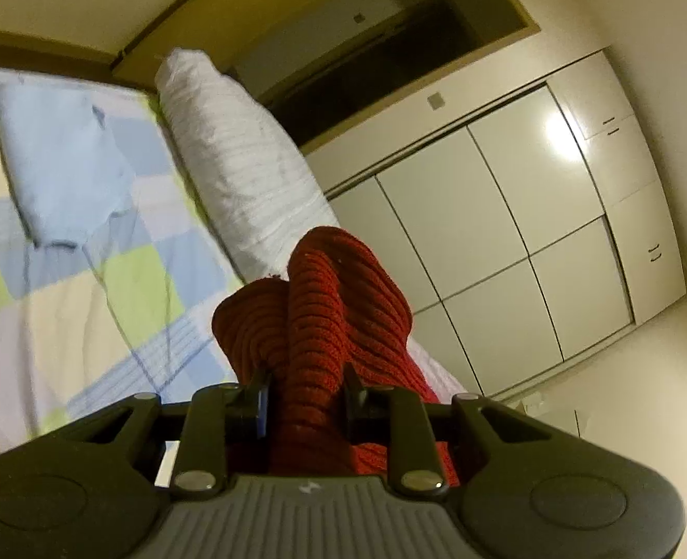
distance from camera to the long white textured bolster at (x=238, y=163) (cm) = 86.1
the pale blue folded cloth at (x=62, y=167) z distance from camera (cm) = 45.4
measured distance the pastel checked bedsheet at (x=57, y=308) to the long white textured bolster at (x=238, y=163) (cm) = 56.5
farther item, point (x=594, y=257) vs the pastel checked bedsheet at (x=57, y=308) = point (x=594, y=257)
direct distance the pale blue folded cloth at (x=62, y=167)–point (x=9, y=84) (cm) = 19.3
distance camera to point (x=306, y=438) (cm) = 10.0
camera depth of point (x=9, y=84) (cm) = 38.1
